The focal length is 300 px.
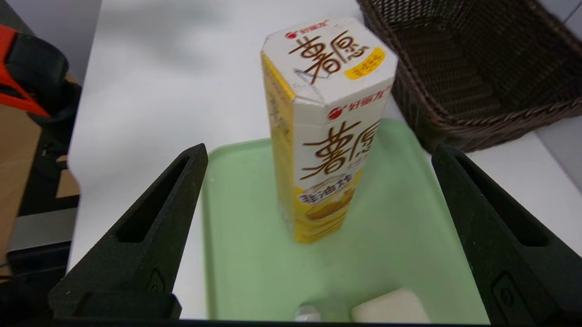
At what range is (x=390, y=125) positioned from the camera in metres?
0.386

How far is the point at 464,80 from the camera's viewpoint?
1.363 feet

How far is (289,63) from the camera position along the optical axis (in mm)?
144

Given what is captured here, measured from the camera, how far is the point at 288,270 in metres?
0.298

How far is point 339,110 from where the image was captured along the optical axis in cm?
13.9

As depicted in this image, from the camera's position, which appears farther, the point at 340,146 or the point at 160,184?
the point at 340,146

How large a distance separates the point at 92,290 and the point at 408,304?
261mm

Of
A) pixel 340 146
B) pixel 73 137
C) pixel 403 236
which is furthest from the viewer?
pixel 73 137

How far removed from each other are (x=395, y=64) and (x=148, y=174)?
0.316 m

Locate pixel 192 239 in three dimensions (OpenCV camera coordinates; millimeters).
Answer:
(-109, 80, 316)

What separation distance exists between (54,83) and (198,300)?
1.184 ft

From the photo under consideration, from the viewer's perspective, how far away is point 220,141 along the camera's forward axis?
382 millimetres

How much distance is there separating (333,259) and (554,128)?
0.321 metres

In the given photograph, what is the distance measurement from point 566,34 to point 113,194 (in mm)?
538

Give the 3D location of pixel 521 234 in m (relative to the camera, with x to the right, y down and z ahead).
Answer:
(0.062, 0.019, 0.079)

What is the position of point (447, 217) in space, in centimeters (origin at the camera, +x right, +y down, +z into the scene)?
(17.0, 5.7, 32.4)

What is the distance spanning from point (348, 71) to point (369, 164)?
234mm

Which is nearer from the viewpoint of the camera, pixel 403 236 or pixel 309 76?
pixel 309 76

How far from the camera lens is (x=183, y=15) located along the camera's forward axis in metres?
0.518

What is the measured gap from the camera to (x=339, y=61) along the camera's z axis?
0.144 metres

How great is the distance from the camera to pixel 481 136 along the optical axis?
270 millimetres

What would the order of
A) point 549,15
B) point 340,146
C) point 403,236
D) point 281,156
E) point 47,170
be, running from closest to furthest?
point 340,146, point 281,156, point 403,236, point 549,15, point 47,170

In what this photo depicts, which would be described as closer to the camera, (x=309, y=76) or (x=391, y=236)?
(x=309, y=76)
